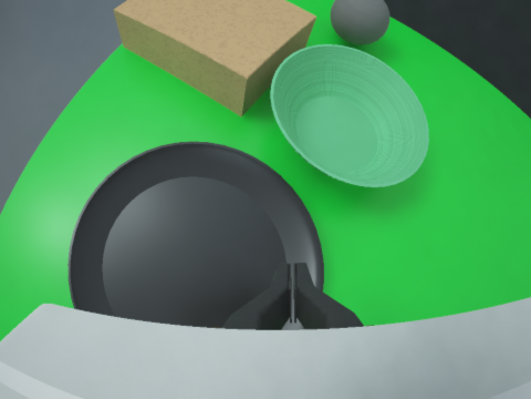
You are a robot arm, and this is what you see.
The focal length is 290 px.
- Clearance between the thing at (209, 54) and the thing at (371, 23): 4.0cm
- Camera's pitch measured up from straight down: 20°
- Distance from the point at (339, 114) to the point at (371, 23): 10.6cm
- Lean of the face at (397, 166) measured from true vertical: 33°
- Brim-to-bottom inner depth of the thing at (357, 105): 4.1cm
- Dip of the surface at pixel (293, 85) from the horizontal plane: 56°
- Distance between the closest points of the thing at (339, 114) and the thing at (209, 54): 0.7cm
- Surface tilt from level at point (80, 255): 28°
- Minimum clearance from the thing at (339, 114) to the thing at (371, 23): 4.3cm
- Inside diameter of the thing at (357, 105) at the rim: 13.1cm
